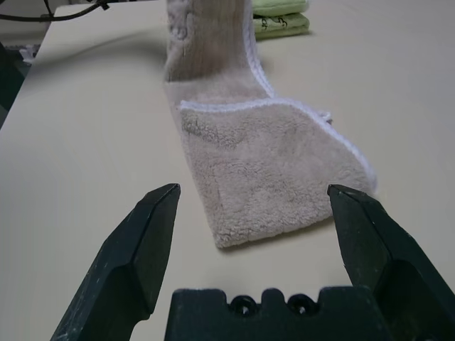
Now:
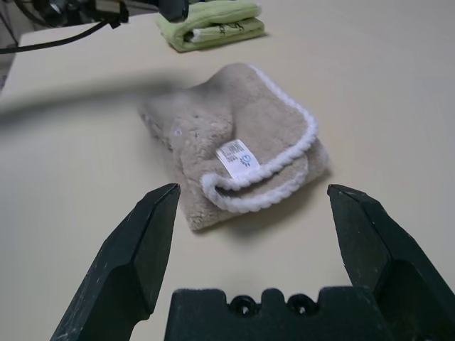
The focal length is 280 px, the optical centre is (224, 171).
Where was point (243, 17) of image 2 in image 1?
[288, 11]
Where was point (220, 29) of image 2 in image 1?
[263, 22]
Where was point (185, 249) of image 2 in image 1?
[210, 268]
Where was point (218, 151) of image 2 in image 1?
moved
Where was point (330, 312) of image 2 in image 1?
on the gripper
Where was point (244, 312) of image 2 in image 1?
on the gripper
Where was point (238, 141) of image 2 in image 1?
moved
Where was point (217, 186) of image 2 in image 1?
moved
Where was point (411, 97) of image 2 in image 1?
out of view
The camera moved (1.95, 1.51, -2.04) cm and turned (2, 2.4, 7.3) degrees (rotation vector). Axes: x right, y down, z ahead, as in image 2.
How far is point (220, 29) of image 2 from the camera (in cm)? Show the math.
In image 1: (263, 22)
Lens distortion: small
Without the rotation = (263, 22) rotated by (-2, -2.4, -7.3) degrees = (232, 32)
Shift in x = 232 − 220 = 12 px
Pixels from centre = 232 − 224 = 8 px
Depth = (focal length × move right − pixels from centre × move ahead) / shift = (280 × 1.95 − 8 × (-2.04)) / 12 = (546 − (-16.32)) / 12 = 562.32 / 12 = 46.9 cm
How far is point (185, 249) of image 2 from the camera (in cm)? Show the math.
In image 1: (210, 268)
Lens distortion: small
Without the rotation = (210, 268) rotated by (-2, -2.4, -7.3) degrees = (211, 281)
Shift in y = 281 − 249 = 32 px
Pixels from centre = 281 − 171 = 110 px
Depth = (focal length × move down − pixels from centre × move ahead) / shift = (280 × 1.51 − 110 × (-2.04)) / 32 = (422.8 − (-224.4)) / 32 = 647.2 / 32 = 20.2 cm
